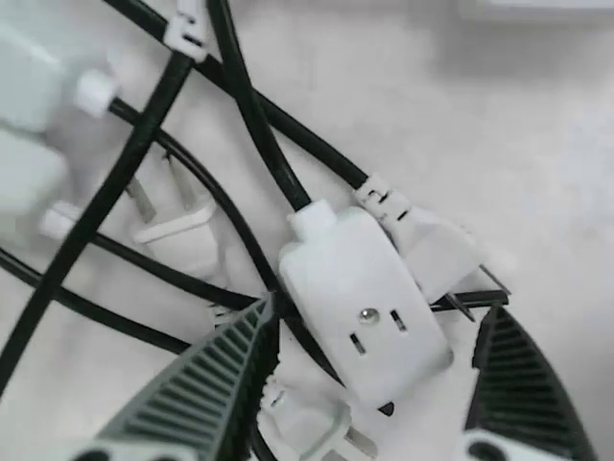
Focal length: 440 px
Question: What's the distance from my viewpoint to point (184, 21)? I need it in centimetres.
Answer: Point (184, 21) sits about 10.0 centimetres away.

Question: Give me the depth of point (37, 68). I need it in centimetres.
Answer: About 8.9 centimetres from the camera.

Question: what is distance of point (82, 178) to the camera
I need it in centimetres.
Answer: 11.8 centimetres, roughly.

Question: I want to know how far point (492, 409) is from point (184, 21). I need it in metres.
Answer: That's roughly 0.105 metres.

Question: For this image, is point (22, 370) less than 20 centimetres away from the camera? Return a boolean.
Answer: true

